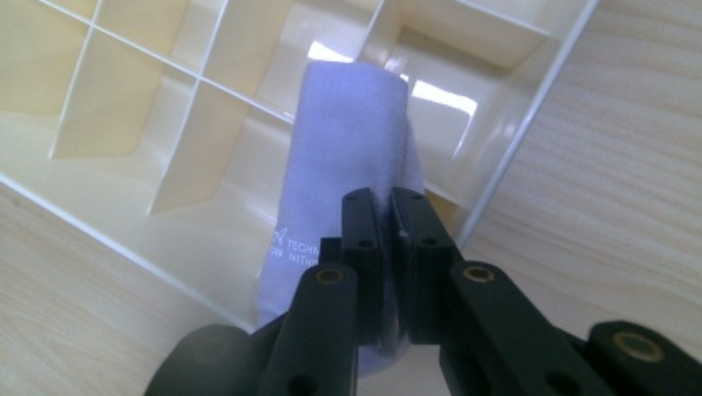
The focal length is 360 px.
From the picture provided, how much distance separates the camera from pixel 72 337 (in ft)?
0.77

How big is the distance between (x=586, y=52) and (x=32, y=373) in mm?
381

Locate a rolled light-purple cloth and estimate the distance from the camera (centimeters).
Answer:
(347, 154), 10.1 centimeters

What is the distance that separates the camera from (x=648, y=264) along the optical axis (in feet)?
0.54

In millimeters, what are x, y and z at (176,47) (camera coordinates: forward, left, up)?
(198, 97, 84)

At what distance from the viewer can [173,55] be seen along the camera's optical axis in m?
0.20

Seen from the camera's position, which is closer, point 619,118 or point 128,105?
point 619,118

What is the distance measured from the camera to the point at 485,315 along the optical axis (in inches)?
2.30

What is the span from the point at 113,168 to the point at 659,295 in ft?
0.89

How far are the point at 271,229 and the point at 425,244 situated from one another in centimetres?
13.0

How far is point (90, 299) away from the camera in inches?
8.97

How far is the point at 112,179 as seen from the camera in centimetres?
17.1

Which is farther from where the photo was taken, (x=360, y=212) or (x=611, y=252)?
(x=611, y=252)

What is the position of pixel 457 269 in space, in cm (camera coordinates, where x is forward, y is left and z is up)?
(7.2, -2.1, -1.4)

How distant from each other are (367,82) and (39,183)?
0.14 metres

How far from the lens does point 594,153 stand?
0.17 metres

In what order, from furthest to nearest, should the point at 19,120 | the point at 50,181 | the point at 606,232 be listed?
the point at 19,120, the point at 606,232, the point at 50,181

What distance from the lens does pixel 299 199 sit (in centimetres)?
10.3
